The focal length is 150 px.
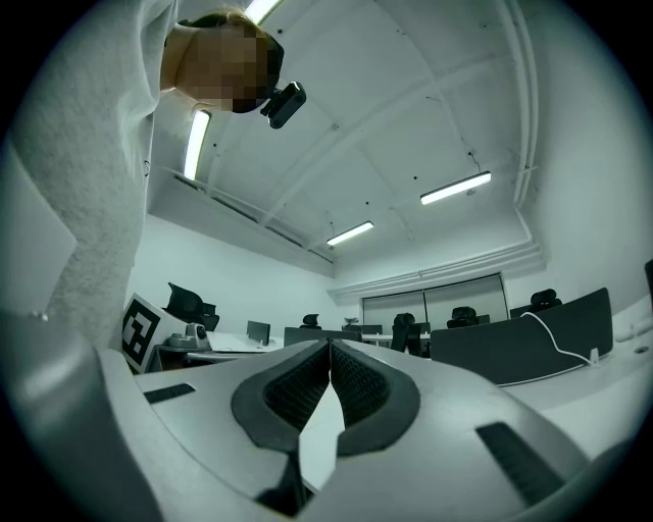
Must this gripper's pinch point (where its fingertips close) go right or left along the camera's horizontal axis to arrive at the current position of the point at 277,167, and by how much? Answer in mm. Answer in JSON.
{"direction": "left", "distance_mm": 921}

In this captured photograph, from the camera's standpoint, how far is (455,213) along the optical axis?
2.894 meters

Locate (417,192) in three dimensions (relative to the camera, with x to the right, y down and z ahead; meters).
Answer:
(1.673, -1.296, 2.522)

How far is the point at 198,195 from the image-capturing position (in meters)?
2.752

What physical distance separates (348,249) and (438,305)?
294.9 centimetres

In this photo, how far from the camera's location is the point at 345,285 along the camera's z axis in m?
3.878

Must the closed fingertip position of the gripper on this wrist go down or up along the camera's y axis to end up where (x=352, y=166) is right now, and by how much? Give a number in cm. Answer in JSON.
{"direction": "up", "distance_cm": 166.7}

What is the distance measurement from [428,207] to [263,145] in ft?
11.147

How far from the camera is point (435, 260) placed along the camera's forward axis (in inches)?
122.16

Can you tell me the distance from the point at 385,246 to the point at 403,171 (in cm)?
211.9

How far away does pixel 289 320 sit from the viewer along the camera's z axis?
3.545 meters

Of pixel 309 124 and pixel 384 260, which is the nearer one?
pixel 309 124

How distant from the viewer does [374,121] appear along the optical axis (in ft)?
5.057

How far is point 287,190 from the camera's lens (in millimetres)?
2686

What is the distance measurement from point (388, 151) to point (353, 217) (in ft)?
5.621

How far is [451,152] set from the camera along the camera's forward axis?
1.788 meters

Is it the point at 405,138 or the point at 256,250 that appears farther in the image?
the point at 256,250

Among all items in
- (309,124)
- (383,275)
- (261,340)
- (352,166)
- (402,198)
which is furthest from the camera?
(383,275)

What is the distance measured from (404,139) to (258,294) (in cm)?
398.7

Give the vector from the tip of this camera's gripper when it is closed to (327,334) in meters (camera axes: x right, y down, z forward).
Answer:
(-0.004, 0.423, 0.829)

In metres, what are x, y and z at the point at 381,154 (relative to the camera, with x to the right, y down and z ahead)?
(0.836, -1.705, 2.107)

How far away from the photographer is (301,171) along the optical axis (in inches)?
96.93

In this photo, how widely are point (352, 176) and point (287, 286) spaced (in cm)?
290.8

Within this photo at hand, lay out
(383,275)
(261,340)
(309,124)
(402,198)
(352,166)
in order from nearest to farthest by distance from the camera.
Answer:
1. (261,340)
2. (309,124)
3. (352,166)
4. (402,198)
5. (383,275)

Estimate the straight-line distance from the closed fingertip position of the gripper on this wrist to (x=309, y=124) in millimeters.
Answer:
2604

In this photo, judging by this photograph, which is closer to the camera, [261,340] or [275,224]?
[261,340]

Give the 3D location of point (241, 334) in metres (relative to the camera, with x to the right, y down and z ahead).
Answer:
(-1.314, 1.113, 2.009)
